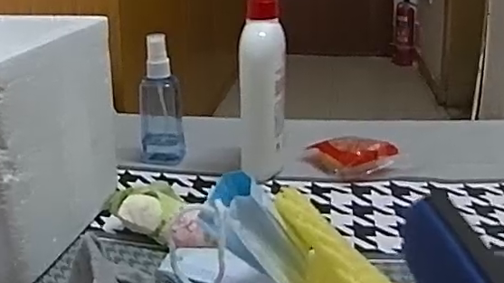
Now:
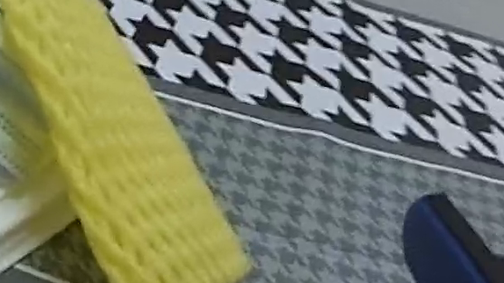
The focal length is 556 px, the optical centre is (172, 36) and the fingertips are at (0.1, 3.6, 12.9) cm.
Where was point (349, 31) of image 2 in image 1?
[438, 200]
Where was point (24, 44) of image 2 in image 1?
[305, 226]
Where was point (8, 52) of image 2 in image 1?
[291, 234]
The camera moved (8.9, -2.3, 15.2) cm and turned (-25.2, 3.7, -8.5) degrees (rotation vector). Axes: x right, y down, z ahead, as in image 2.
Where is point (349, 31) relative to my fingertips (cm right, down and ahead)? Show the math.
In image 1: (438, 200)
Lens distortion: too large to triangulate
Estimated depth: about 31.4 cm
Right of the camera: about 10.4 cm
Down from the camera: about -0.3 cm
From the fingertips = (right, down, depth) - fingertips = (10.4, -0.3, 31.4) - (0.1, 3.6, 12.9) = (10.3, -3.9, 18.5) cm
Between the fingers? no
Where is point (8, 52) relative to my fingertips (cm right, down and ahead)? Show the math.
In image 1: (291, 234)
Lens distortion: large, but it has little effect on this depth
Corrected for the turn = (291, 234) rotated by (25.2, -3.7, 8.5) degrees = (237, -7)
Disparity in x = 237 - 8 = 229 px
Pixels from centre = 237 - 172 = 65 px
Depth = (focal length * move right - pixels from centre * move ahead) / disparity = (556 * 8.9 - 65 * 15.2) / 229 = (4948.4 - 988) / 229 = 3960.4 / 229 = 17.3 cm
Right of the camera: about -5.3 cm
Down from the camera: about 0.5 cm
From the fingertips = (right, down, depth) - fingertips = (-5.3, 0.5, 17.3) - (0.1, 3.6, 12.9) = (-5.4, -3.1, 4.4) cm
Between the fingers? no
